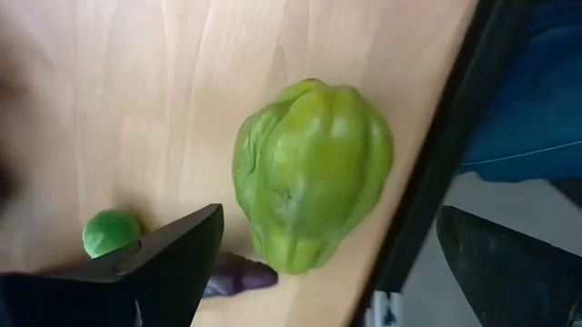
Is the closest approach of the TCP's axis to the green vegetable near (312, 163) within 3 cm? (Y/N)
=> Y.
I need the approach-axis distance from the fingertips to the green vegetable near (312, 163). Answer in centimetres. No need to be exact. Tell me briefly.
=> Still 2 cm.
